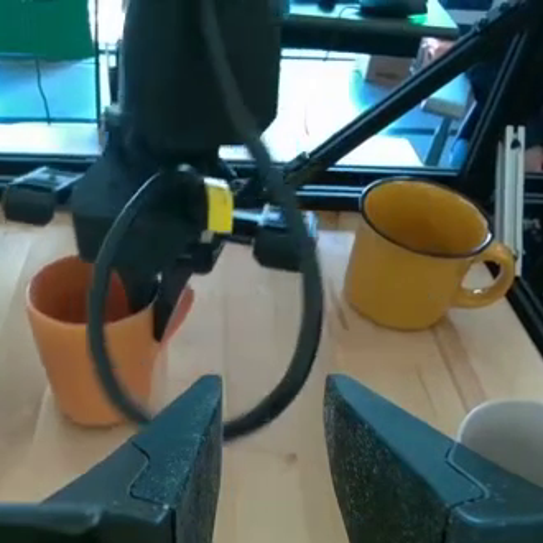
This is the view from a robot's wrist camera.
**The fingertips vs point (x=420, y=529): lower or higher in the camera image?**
higher

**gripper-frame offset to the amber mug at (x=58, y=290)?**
left 122 mm / down 61 mm / forward 246 mm

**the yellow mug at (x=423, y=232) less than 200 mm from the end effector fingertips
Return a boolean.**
false

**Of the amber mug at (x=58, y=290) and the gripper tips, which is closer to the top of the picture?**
the amber mug at (x=58, y=290)

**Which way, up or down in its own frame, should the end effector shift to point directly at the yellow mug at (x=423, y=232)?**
down

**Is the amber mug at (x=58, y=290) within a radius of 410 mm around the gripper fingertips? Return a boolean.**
true

